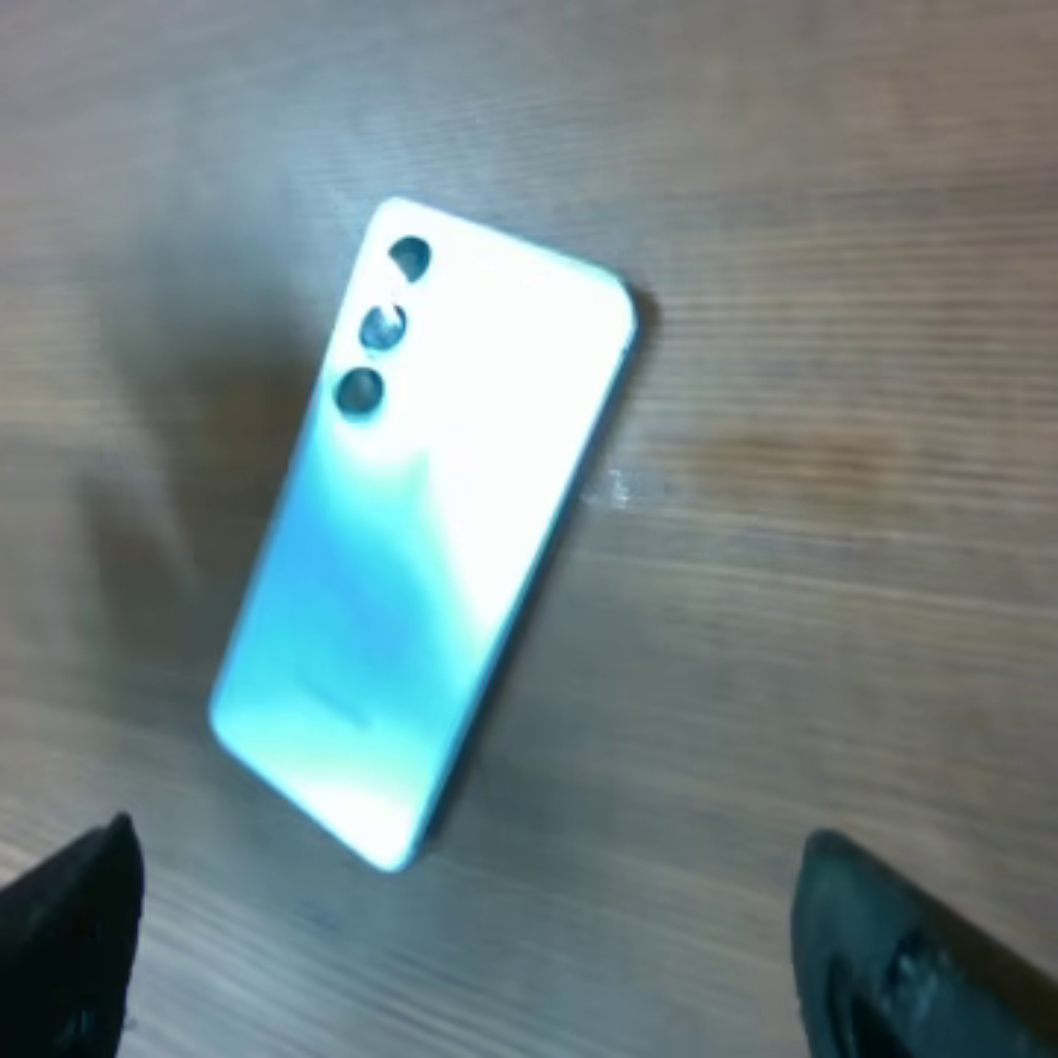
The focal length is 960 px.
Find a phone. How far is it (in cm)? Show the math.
Position in the image: (486, 327)
Endpoints: (310, 815), (517, 239)
Span in pixels = sqrt((517 - 310)^2 + (815 - 239)^2) = 612 px
Real span ≈ 14.6 cm
Distance = focal length * real span / span in pixels = 960 * 14.6 / 612 = 22.9 cm
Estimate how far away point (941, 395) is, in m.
0.175
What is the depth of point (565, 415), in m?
0.204
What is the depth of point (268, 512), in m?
0.253
